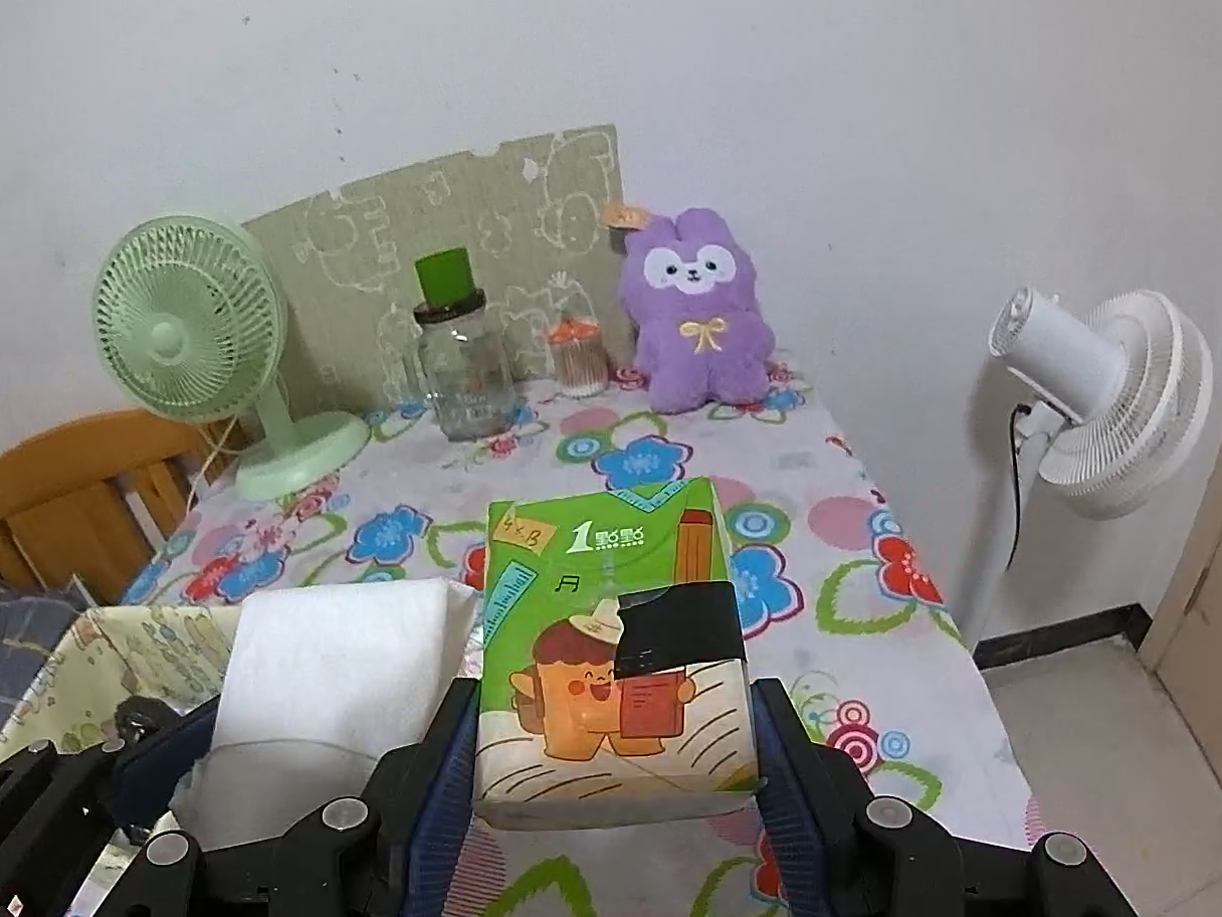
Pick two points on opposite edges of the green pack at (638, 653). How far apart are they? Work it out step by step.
Physical size ≈ 4.8 cm
Endpoints: (484, 671), (740, 642)
Size in pixels = √((740 - 484)² + (671 - 642)²) = 258 px
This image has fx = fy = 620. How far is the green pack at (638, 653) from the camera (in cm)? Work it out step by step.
Distance = focal length × physical size / size in pixels = 620 × 4.8 / 258 = 11.5 cm
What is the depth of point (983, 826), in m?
0.22
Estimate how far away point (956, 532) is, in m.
0.86
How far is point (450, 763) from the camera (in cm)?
9.0
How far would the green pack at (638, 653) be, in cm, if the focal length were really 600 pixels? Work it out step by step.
Distance = focal length × physical size / size in pixels = 600 × 4.8 / 258 = 11.2 cm
